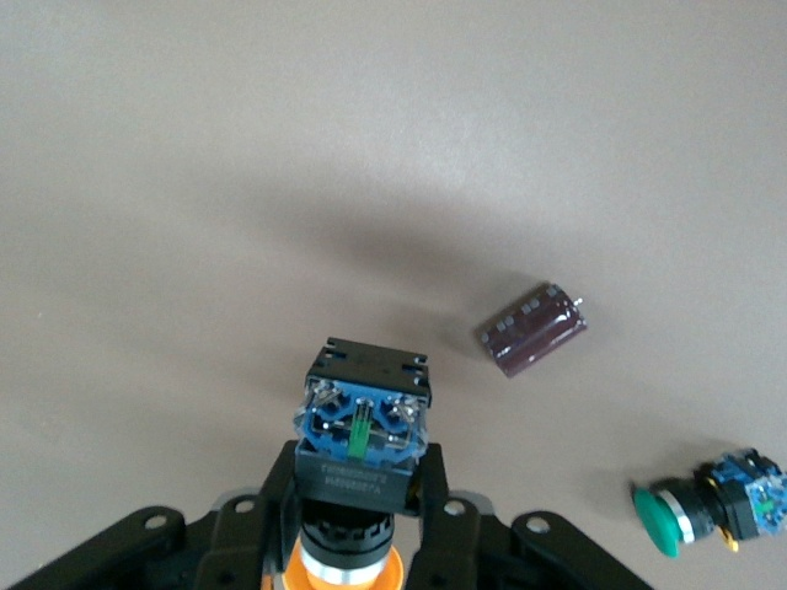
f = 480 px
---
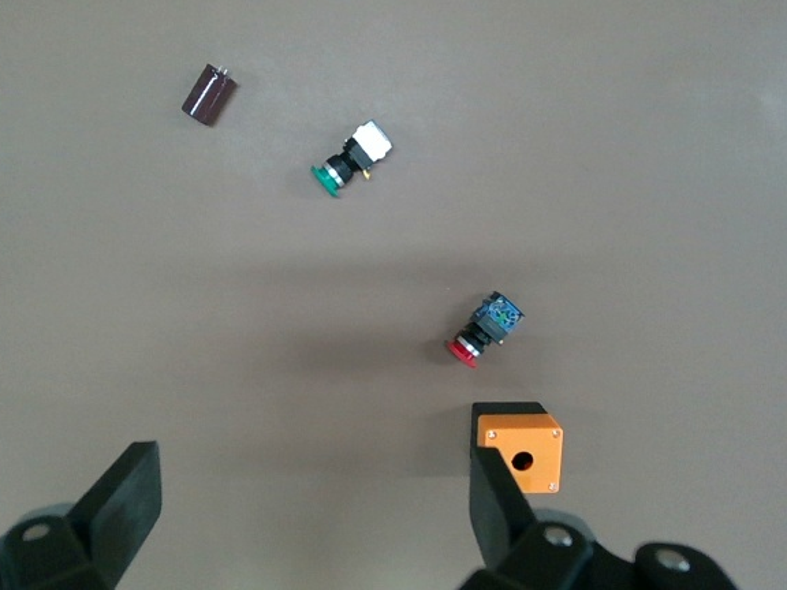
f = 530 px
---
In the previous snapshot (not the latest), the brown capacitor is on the right.
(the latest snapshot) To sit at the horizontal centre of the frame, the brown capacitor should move right.
